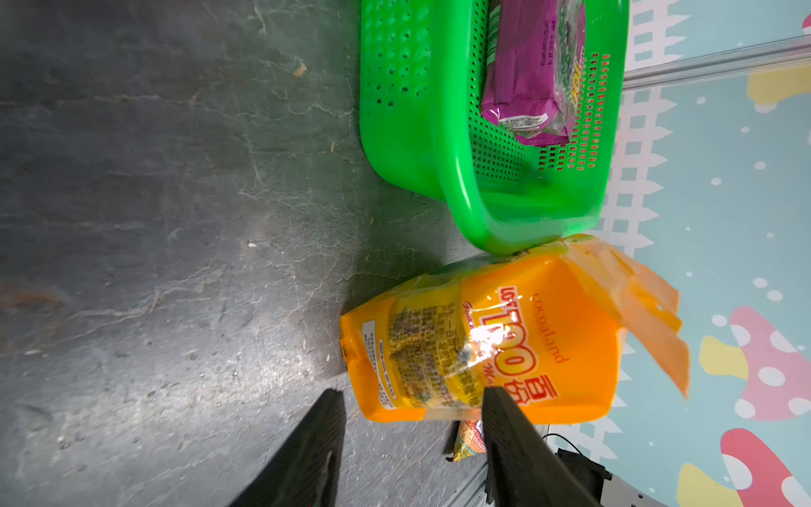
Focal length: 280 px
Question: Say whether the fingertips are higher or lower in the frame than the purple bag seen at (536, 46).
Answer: lower

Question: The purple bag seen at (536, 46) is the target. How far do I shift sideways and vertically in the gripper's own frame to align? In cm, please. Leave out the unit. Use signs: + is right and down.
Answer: 11.2, -12.2

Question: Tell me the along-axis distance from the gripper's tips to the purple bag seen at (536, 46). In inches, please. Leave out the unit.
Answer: 9.2

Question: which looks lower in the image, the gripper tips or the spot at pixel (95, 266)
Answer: the gripper tips

